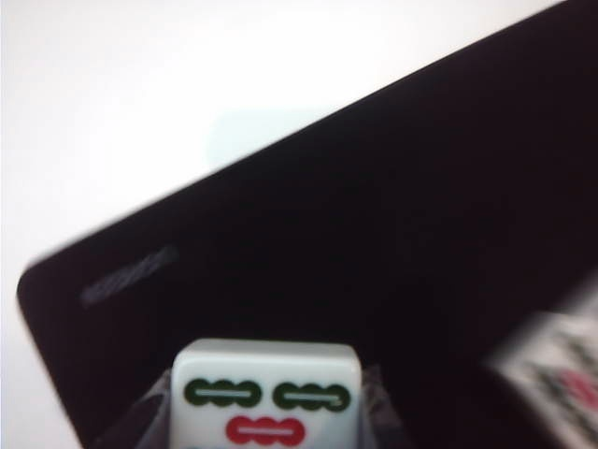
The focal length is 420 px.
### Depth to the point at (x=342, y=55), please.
0.176 meters.

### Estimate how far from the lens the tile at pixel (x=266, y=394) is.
0.099 meters.

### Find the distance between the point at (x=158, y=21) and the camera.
0.172 meters.

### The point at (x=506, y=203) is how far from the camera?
0.171 meters.

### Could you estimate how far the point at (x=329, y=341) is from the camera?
0.164 meters.

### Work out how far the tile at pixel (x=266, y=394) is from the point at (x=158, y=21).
0.151 meters.

